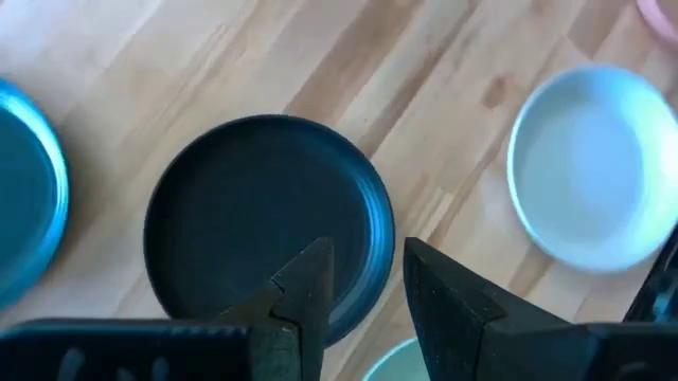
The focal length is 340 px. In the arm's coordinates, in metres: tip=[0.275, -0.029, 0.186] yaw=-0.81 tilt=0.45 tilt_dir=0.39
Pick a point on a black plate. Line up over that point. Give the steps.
Black plate: pixel (271, 185)
Spot straight below the gripper: (314, 230)
Error right in the image ≈ -0.038 m
Error up in the image ≈ 0.039 m
Image right, in the arm's axes = (cos(yaw), sin(yaw)) = (cos(-0.81), sin(-0.81)) = (0.689, -0.724)
Image up, in the arm's axes = (-sin(yaw), cos(yaw)) = (0.724, 0.689)
Move = error right * image right + error up * image up = -0.038 * (0.689, -0.724) + 0.039 * (0.724, 0.689) = (0.002, 0.054) m
Goal = tip + move = (0.275, -0.029) + (0.002, 0.054) = (0.277, 0.025) m
Length of the move = sqrt(0.002^2 + 0.054^2) = 0.054 m
Already lined up (within 0.02 m)? 0.054 >= 0.02, so no
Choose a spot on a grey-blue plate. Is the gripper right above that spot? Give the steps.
Grey-blue plate: pixel (34, 176)
Spot straight below the gripper: (314, 230)
Error right in the image ≈ -0.215 m
Error up in the image ≈ 0.044 m
Image right, in the arm's axes = (cos(yaw), sin(yaw)) = (cos(-0.81), sin(-0.81)) = (0.689, -0.724)
Image up, in the arm's axes = (-sin(yaw), cos(yaw)) = (0.724, 0.689)
Move = error right * image right + error up * image up = -0.215 * (0.689, -0.724) + 0.044 * (0.724, 0.689) = (-0.116, 0.186) m
Goal = tip + move = (0.275, -0.029) + (-0.116, 0.186) = (0.159, 0.157) m
Length of the move = sqrt((-0.116)^2 + 0.186^2) = 0.219 m
Lined up (within 0.02 m)? 0.219 >= 0.02, so no
